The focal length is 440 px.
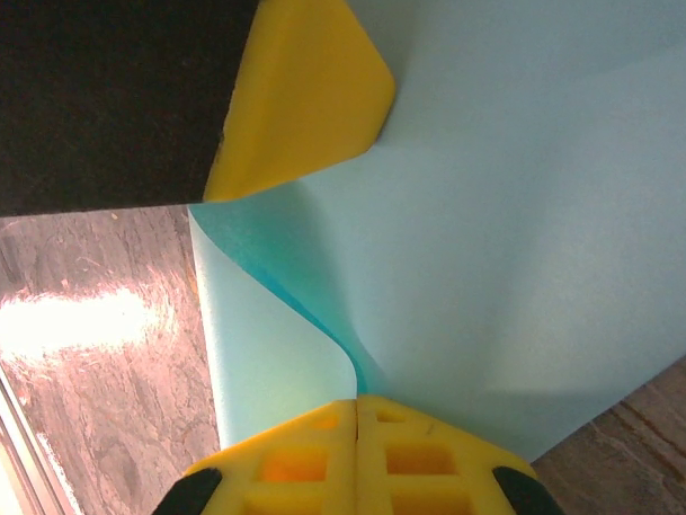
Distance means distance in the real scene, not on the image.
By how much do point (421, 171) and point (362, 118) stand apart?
0.015 m

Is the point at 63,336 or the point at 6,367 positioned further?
the point at 6,367

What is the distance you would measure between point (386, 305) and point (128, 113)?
60mm

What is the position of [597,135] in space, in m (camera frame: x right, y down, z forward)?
(0.039, -0.019, 0.066)

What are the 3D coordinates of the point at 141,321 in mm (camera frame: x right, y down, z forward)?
(-72, 23, 159)

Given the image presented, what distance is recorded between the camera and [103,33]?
0.049 metres

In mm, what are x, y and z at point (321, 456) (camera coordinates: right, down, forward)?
(-3, 32, 71)

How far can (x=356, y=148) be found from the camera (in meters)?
0.083

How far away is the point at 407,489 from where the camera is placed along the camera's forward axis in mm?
59

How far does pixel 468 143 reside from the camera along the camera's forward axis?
78 millimetres

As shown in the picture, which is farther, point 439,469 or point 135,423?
point 135,423

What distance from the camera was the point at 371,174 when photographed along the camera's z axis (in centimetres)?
9.1

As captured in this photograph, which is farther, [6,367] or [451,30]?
[6,367]

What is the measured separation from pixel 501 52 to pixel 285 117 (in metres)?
0.039

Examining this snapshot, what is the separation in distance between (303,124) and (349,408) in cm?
5.3

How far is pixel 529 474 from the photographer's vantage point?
0.063 metres

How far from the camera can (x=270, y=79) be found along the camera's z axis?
0.056m

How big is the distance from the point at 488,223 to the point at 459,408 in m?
0.037

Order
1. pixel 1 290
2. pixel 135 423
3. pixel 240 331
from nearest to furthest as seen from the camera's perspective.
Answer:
pixel 240 331
pixel 135 423
pixel 1 290

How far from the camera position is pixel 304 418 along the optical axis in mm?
81

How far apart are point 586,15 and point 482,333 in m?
0.054

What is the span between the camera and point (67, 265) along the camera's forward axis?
0.191 m

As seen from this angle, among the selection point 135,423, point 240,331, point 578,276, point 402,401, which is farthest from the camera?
point 135,423
